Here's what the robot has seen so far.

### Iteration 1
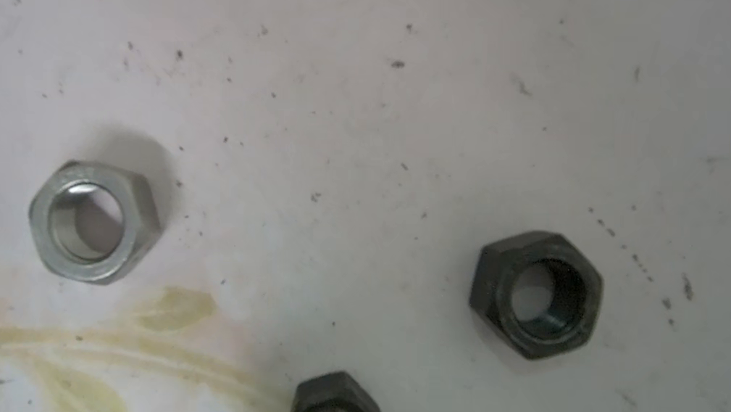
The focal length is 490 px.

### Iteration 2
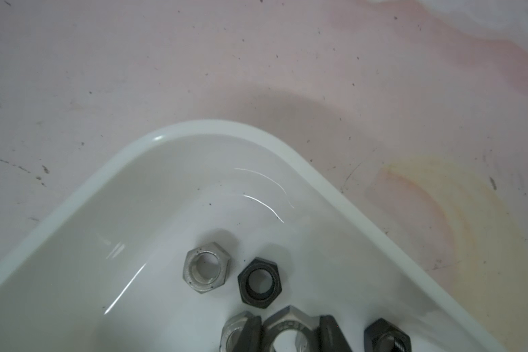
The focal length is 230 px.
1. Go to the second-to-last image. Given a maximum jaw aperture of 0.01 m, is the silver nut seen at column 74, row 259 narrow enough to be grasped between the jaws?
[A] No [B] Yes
[A] No
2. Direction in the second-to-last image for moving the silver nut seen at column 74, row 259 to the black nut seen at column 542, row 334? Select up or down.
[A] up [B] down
[B] down
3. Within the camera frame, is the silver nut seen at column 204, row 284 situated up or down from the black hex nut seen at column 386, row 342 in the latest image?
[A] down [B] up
[B] up
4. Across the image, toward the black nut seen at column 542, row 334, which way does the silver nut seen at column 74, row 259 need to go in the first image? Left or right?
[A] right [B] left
[A] right
